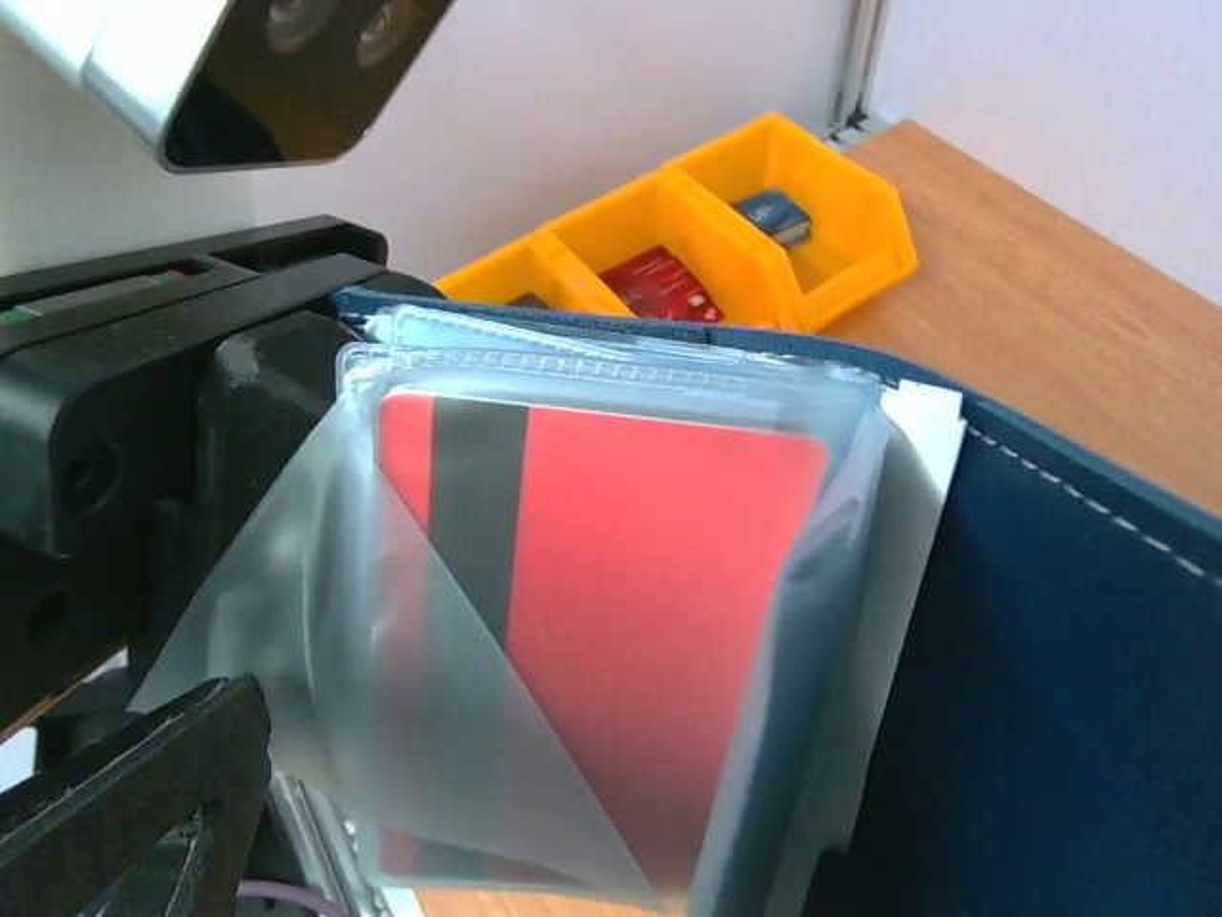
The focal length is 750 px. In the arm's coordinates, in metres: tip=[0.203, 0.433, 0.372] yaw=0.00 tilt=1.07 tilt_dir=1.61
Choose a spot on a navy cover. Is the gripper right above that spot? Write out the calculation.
Navy cover: pixel (1070, 631)
Spot straight below the gripper: (610, 719)
Error right in the picture ~ 0.045 m
Error up in the picture ~ 0.000 m
Picture right, in the arm's axes = (cos(yaw), sin(yaw)) = (cos(0.00), sin(0.00)) = (1.000, 0.000)
Picture up, in the arm's axes = (-sin(yaw), cos(yaw)) = (0.000, 1.000)
Move = error right * picture right + error up * picture up = 0.045 * (1.000, 0.000) + 0.000 * (0.000, 1.000) = (0.045, 0.000) m
New position = tip + move = (0.203, 0.433) + (0.045, 0.000) = (0.248, 0.433) m
Distance to move = sqrt(0.045**2 + 0.000**2) = 0.045 m
Lined up (within 0.02 m)? 0.045 >= 0.02, so no
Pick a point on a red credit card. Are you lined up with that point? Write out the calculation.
Red credit card: pixel (631, 612)
Spot straight below the gripper: (610, 719)
Error right in the picture ~ 0.003 m
Error up in the picture ~ 0.010 m
Picture right, in the arm's axes = (cos(yaw), sin(yaw)) = (cos(0.00), sin(0.00)) = (1.000, 0.000)
Picture up, in the arm's axes = (-sin(yaw), cos(yaw)) = (0.000, 1.000)
Move = error right * picture right + error up * picture up = 0.003 * (1.000, 0.000) + 0.010 * (0.000, 1.000) = (0.003, 0.010) m
New position = tip + move = (0.203, 0.433) + (0.003, 0.010) = (0.206, 0.443) m
Distance to move = sqrt(0.003**2 + 0.010**2) = 0.010 m
Lined up (within 0.02 m)? 0.010 < 0.02, so yes
